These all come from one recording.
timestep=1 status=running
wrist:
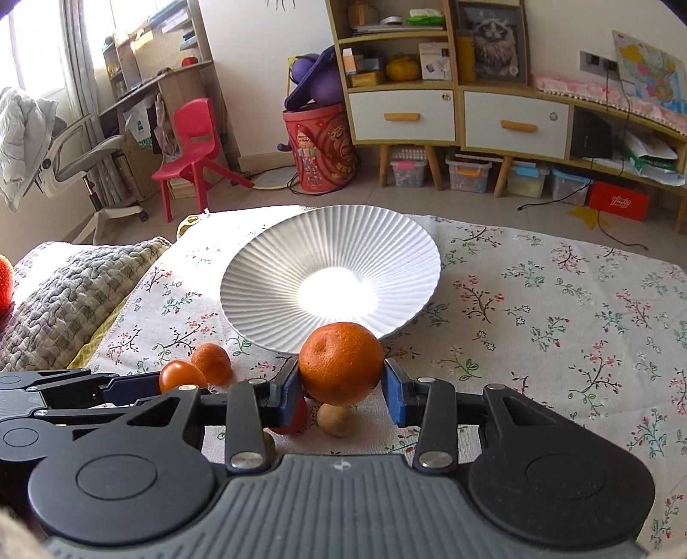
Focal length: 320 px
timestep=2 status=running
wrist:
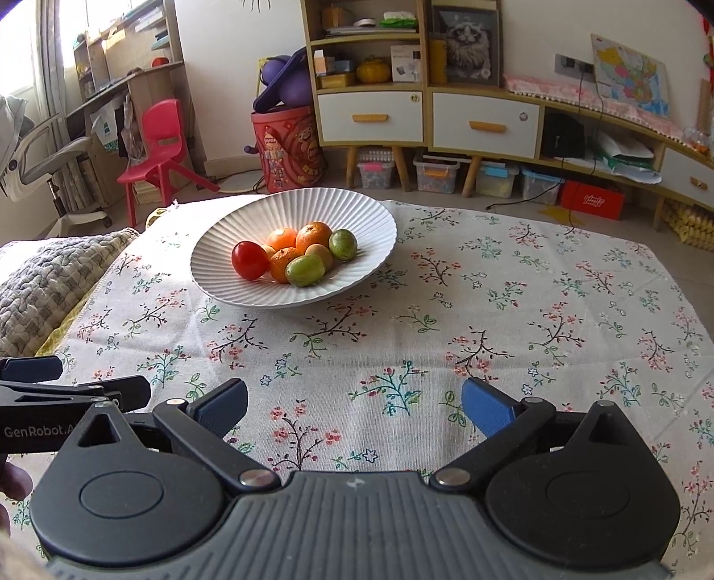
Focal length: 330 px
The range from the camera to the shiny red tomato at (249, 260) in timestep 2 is 29.6 centimeters.
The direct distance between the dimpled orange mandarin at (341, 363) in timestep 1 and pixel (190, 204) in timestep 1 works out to 159.5 centimeters.
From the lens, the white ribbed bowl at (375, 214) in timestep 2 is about 34.7 centimeters away.
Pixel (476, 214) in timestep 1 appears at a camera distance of 99.1 centimeters.
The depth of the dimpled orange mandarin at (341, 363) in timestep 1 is 12.4 centimeters.
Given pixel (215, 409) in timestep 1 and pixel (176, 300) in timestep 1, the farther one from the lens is pixel (176, 300) in timestep 1.
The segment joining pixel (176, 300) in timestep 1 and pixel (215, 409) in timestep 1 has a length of 31.5 centimeters.
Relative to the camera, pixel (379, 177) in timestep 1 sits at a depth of 119.0 centimeters.
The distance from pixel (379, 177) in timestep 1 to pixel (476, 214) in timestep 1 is 41.1 centimeters.
